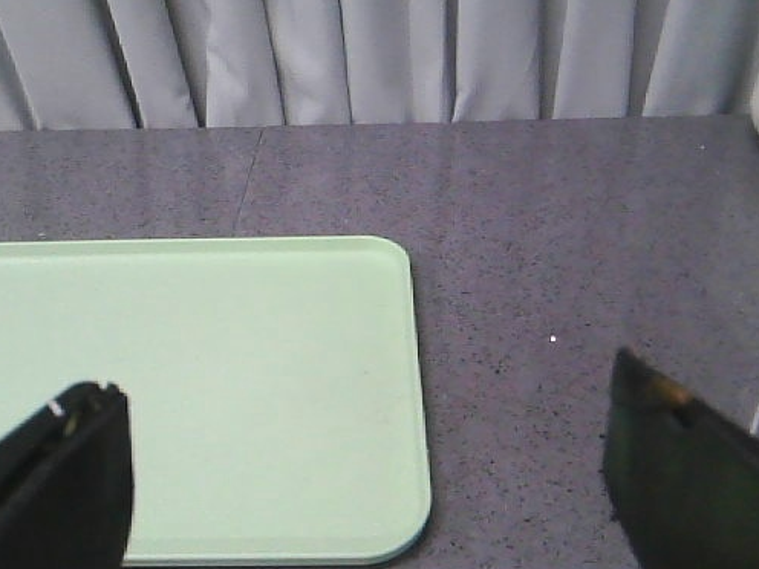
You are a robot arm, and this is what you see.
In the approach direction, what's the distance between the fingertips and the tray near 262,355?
31.3 cm
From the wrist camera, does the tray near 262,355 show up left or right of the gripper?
left
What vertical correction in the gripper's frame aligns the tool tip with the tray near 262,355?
down: 17.1 cm
